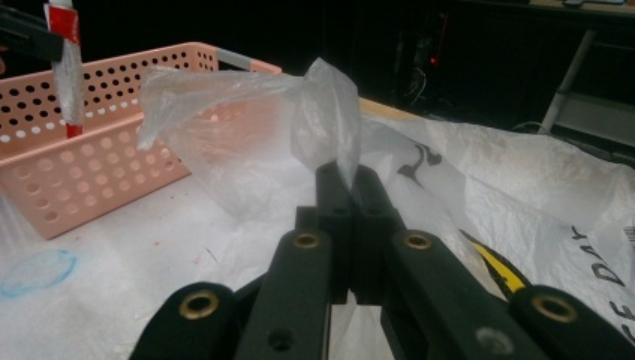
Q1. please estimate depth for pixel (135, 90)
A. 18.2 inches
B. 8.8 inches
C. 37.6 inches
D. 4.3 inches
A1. A.

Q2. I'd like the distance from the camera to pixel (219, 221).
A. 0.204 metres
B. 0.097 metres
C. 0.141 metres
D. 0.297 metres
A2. D.

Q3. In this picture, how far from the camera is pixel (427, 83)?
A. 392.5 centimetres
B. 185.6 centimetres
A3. B.

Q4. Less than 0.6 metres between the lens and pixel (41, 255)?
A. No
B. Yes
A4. B.

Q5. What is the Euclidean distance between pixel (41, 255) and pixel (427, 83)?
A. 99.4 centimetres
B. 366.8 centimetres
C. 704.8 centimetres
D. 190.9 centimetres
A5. D.

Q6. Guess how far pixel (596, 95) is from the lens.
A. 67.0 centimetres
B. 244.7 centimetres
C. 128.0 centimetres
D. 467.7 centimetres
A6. C.

